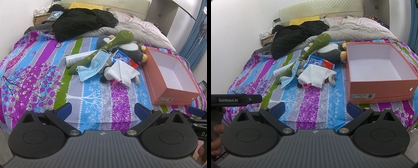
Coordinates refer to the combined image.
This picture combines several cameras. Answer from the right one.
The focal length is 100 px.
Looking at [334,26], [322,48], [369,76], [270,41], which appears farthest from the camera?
[270,41]

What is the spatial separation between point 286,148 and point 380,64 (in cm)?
61.1

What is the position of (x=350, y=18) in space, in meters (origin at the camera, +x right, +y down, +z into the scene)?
(0.493, -0.886, 1.120)

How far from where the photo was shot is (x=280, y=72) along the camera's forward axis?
55.9 centimetres

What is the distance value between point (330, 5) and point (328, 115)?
6.602ft

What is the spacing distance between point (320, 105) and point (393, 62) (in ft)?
1.626

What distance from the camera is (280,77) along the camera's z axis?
535mm

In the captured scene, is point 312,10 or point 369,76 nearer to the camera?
point 369,76

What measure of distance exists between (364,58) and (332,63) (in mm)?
233

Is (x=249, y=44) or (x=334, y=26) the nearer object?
(x=334, y=26)

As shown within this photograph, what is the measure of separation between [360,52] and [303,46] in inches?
18.52

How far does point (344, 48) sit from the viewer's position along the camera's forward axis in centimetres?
54.4

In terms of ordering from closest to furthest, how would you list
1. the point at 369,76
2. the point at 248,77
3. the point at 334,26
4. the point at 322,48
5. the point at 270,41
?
the point at 369,76
the point at 322,48
the point at 248,77
the point at 334,26
the point at 270,41

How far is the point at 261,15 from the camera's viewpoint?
5.162 ft

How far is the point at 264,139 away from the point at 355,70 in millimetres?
512

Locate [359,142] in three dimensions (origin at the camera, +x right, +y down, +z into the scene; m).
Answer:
(0.024, 0.036, 0.042)

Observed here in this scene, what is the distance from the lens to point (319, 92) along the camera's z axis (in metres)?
0.429

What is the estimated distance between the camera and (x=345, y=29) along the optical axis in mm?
759

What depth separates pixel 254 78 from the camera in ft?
2.140

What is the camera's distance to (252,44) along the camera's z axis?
4.873 feet

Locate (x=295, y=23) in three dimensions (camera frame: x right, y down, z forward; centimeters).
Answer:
(-40.6, -112.1, 163.1)

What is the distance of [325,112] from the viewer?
349mm

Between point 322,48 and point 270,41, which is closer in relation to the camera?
point 322,48
